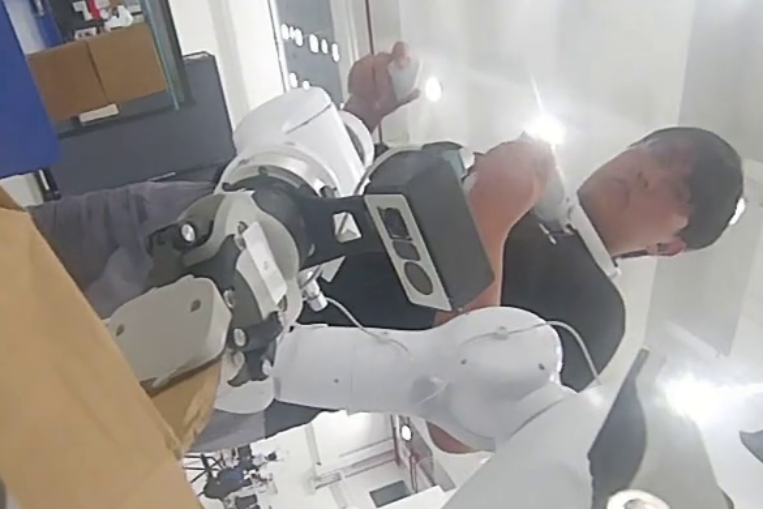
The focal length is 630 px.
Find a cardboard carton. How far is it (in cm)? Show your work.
Position in the image: (82, 76)
Edges: (87, 37), (107, 106)
Size in pixels = √((107 − 87)² + (106 − 37)²) = 72 px
True size ≈ 8.6 cm
Distance from the camera = focal length × true size / size in pixels = 630 × 8.6 / 72 = 75.2 cm
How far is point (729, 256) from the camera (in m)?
5.127
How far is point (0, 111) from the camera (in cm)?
64.4
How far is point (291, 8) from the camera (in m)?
7.854
